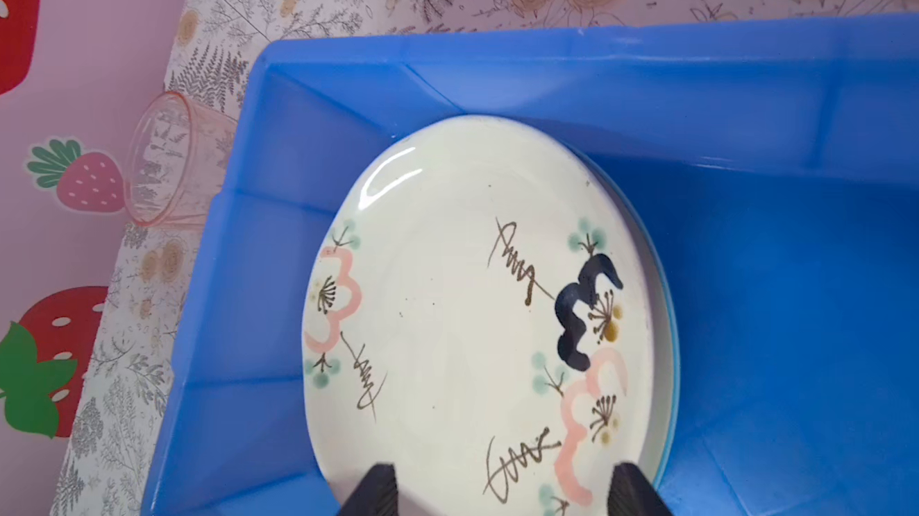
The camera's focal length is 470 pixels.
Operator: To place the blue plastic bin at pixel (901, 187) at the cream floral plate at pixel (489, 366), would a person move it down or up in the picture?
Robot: down
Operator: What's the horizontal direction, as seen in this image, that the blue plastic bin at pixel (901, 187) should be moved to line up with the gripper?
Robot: left
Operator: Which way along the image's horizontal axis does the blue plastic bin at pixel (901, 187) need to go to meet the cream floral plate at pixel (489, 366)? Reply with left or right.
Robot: left
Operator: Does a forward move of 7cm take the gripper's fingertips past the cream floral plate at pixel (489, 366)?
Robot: no
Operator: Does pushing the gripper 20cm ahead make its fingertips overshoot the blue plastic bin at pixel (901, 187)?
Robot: yes
